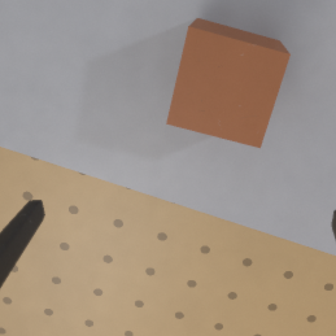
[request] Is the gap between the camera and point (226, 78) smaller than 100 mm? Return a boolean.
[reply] False
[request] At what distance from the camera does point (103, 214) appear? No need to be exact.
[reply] 310 mm.
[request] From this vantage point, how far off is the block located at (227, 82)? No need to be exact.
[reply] 203 mm.
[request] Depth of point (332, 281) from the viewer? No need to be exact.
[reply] 306 mm.
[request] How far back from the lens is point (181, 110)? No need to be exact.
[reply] 213 mm.
